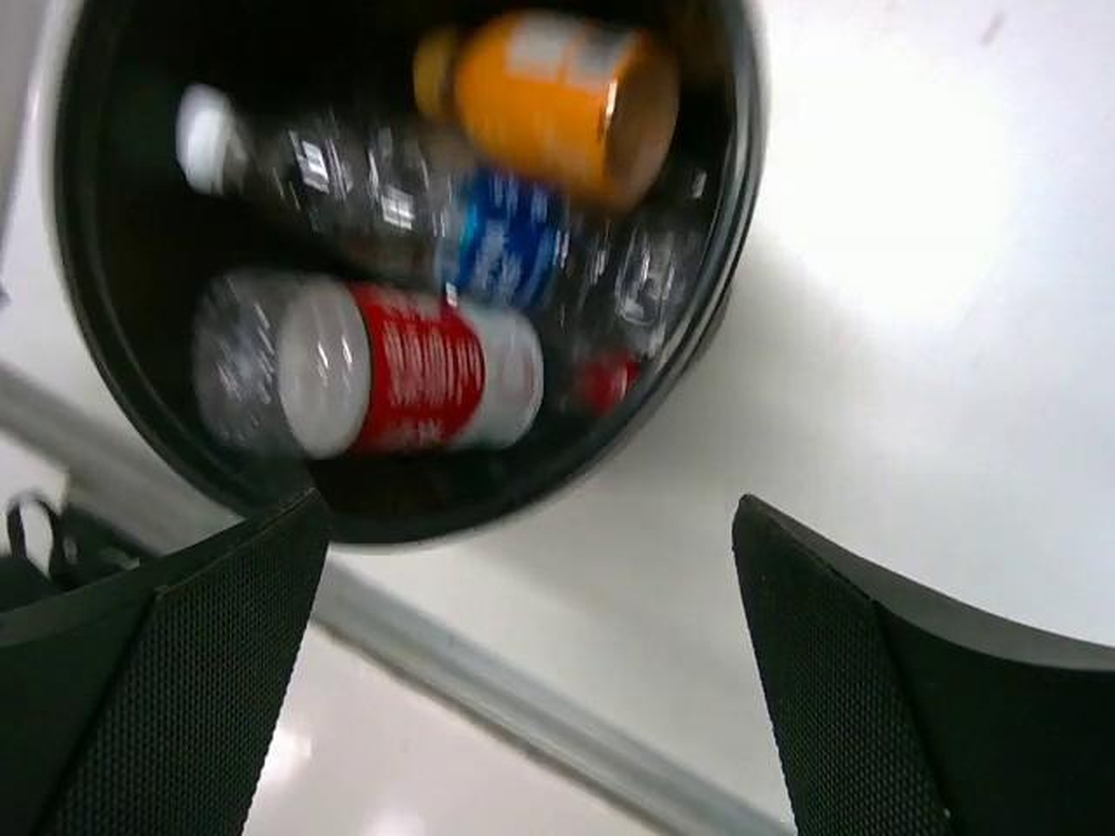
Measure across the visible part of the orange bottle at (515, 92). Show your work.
Real size ≈ 12.6 cm
Opposite edges: (414, 67), (672, 132)
Size in pixels = sqrt((672 - 414)^2 + (132 - 67)^2) = 266 px
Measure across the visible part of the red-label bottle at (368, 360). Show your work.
Real size ≈ 6.1 cm
Opposite edges: (362, 451), (374, 285)
Size in pixels = sqrt((374 - 362)^2 + (451 - 285)^2) = 166 px
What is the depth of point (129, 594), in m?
0.089
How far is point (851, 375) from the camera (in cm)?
40.7
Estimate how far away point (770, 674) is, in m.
0.123
